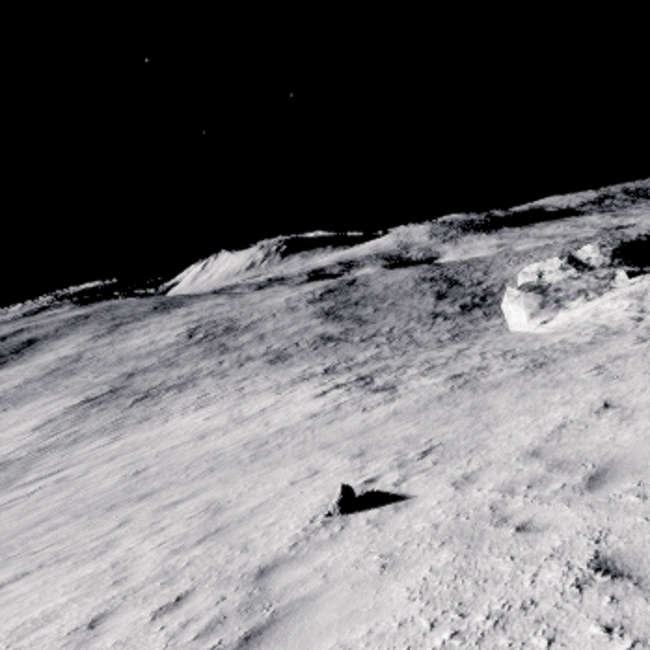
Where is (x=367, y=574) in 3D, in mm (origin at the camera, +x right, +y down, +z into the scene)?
(413, 2530, 6401)

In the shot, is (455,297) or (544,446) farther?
(455,297)

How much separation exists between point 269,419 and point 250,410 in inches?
233

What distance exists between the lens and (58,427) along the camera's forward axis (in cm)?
4685

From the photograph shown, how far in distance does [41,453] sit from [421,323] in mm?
36174

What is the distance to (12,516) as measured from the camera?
18.1m

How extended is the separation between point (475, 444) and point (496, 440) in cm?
36

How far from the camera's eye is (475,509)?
24.0 feet

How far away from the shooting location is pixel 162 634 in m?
6.53

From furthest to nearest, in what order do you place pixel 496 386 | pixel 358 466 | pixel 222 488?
pixel 496 386, pixel 222 488, pixel 358 466

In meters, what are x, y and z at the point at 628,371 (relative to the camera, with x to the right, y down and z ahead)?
(6.23, 0.92, 12.86)

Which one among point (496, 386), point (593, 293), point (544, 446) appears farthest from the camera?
point (593, 293)

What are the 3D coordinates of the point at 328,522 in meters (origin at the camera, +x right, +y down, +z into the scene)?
(0.02, 2.73, 8.63)

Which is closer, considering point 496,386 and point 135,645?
point 135,645

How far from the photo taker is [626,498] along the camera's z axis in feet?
20.3

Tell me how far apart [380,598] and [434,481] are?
11.4 ft

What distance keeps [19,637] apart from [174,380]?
4889 cm

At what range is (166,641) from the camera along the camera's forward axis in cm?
631

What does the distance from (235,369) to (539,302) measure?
1028 inches

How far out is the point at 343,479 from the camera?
1090 cm

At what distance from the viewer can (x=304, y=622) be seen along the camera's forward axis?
5729mm

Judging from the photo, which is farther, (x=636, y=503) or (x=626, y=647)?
(x=636, y=503)

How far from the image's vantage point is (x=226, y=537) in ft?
31.2
